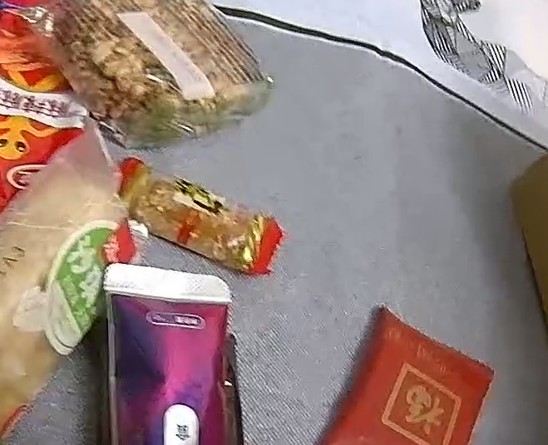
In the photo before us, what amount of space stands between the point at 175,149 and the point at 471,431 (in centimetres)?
16.2

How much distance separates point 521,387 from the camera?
9.94 inches

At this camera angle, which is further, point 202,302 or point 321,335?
point 321,335

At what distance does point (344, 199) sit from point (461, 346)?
8.0 centimetres

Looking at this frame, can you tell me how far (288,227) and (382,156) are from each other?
7.4 cm

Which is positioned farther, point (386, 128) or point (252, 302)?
point (386, 128)

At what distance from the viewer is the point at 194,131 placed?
251 millimetres

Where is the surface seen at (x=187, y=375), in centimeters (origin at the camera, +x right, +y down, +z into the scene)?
(-2.3, 4.0, 15.8)

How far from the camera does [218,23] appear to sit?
10.63 inches

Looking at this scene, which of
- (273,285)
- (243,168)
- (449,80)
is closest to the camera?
(273,285)

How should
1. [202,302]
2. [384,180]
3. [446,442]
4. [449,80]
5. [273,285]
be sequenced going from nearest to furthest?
[202,302], [446,442], [273,285], [384,180], [449,80]

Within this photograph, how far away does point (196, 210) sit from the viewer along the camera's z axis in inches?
8.77

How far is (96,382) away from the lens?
185 millimetres

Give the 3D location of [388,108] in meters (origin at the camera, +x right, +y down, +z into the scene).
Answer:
(0.060, -0.060, 0.316)

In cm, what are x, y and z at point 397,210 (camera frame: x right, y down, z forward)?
(5.7, -0.7, 27.9)

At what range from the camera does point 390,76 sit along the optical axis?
330 millimetres

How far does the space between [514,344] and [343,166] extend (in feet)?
0.368

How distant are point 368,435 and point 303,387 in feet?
0.095

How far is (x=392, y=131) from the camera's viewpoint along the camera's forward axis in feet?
1.011

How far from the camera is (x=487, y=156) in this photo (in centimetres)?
33.4

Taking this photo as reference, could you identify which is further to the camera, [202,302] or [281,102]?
[281,102]

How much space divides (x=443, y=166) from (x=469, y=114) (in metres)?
0.058

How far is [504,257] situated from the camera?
0.966 ft
